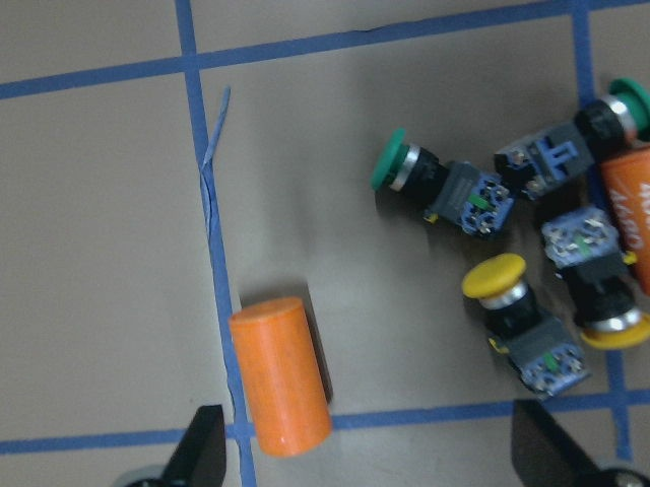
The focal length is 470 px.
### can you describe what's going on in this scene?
several small dark parts with green or yellow round ends are grouped on the right side of a pale surface marked with blue lines. an orange cylinder lies by itself left of center, and another orange object is partly cut off at the right edge. dark gripper fingers poke in at the bottom.

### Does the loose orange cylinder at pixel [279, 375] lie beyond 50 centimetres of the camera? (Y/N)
N

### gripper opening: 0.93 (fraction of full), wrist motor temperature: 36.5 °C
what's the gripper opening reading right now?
the gripper opening reads 0.93 of full.

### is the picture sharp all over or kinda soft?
it's a bit soft and grainy overall, though the main shapes are still easy to make out.

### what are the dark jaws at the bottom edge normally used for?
they're gripper fingers, normally used for grasping and picking things up.

